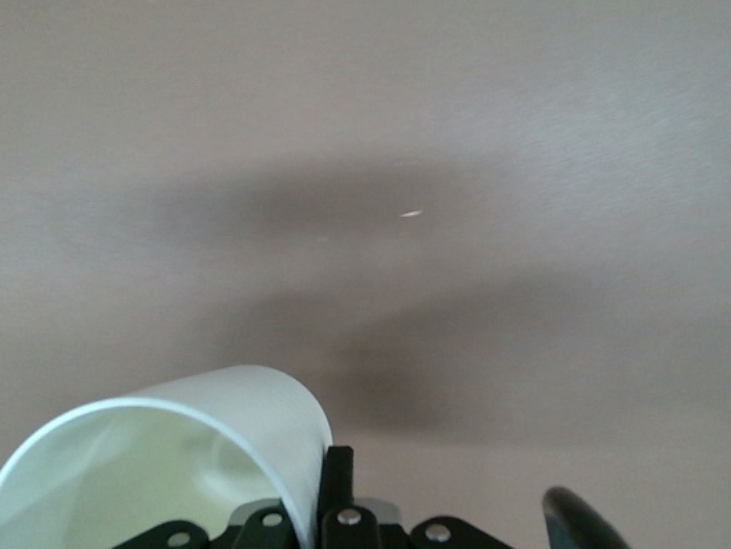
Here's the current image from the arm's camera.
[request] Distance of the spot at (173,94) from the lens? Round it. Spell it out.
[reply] Twenty-three centimetres
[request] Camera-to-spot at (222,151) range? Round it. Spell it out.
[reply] Twenty-three centimetres
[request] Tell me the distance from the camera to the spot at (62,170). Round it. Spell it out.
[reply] Twenty-five centimetres
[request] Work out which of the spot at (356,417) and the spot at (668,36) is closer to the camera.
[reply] The spot at (668,36)
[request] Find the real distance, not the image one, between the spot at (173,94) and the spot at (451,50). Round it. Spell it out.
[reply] Twelve centimetres
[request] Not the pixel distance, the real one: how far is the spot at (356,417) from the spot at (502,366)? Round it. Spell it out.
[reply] Seven centimetres
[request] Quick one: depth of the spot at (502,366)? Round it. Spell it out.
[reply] Twenty-three centimetres
